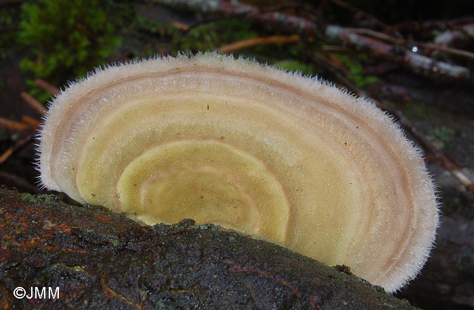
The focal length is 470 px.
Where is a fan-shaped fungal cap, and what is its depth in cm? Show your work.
Position in the image: (245, 159)
Edge pixels: (50, 110), (435, 208)
Size in pixels = sqrt((435 - 50)^2 + (208 - 110)^2) = 397 px
Physical size: about 4.5 cm
Depth = focal length * physical size / size in pixels = 470 * 4.5 / 397 = 5.3 cm
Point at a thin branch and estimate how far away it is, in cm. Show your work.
Position in the image: (259, 42)
Edge pixels: (217, 49), (299, 36)
Size in pixels = sqrt((299 - 217)^2 + (49 - 36)^2) = 83 px
Physical size: about 1.5 cm
Depth = focal length * physical size / size in pixels = 470 * 1.5 / 83 = 8.5 cm
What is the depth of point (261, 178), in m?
0.06
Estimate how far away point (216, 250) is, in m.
0.05
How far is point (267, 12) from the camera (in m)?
0.08
